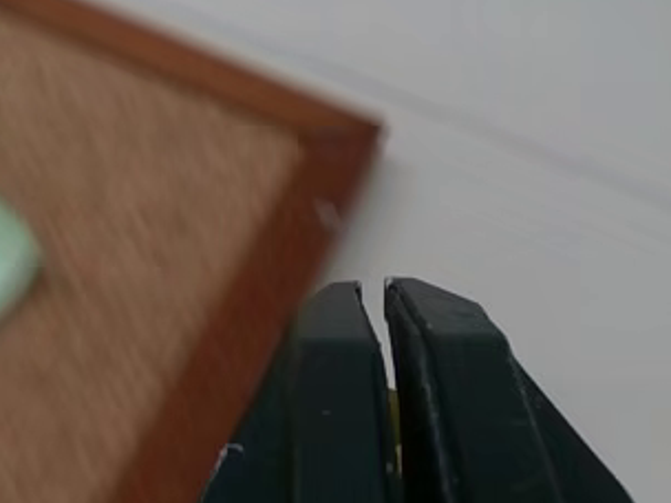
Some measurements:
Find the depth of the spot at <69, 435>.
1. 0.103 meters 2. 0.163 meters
2
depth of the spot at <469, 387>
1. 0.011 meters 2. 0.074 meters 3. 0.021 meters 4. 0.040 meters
2
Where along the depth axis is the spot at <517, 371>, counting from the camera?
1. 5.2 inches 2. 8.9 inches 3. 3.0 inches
3
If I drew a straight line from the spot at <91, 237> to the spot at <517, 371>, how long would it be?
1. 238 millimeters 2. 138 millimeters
2
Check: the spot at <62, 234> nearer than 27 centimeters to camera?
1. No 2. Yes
2
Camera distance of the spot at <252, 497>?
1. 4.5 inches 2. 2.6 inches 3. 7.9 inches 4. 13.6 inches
2
